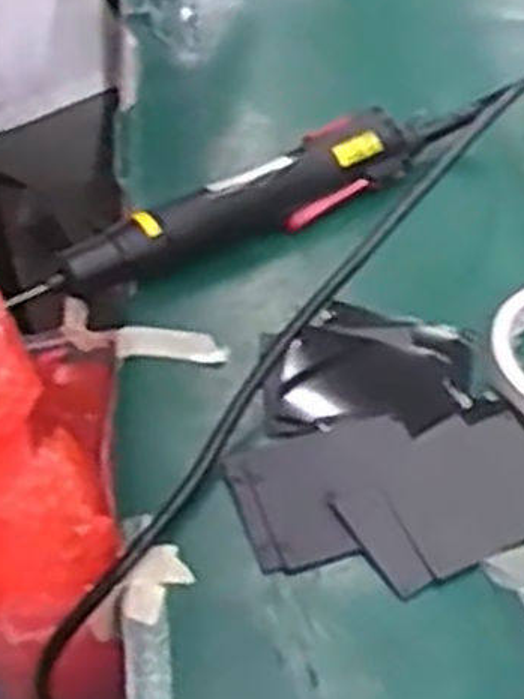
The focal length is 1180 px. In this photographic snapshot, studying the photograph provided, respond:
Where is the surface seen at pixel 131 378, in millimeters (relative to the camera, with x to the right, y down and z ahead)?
(-65, 14, 591)

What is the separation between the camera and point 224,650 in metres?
0.503

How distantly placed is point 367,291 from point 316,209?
0.198 feet

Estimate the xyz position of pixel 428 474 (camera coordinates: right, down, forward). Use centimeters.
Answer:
(7.8, 5.8, 55.3)

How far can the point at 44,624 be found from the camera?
0.541m

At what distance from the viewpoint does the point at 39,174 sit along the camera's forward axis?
879 mm

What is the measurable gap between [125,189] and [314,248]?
11.5 cm

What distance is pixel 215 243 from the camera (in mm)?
645

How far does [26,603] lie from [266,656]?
11.3 cm

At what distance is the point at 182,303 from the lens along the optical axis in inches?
25.63

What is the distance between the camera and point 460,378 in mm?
589

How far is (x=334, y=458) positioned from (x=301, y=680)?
0.349 ft

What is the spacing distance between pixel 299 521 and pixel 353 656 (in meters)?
0.066

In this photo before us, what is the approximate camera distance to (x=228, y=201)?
64.1cm

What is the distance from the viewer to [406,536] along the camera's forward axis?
53.6cm

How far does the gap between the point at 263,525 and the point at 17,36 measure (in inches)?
18.66

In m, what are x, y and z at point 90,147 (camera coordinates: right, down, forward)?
(-0.125, -0.148, 0.854)

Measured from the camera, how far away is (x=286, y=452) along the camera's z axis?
56.3cm
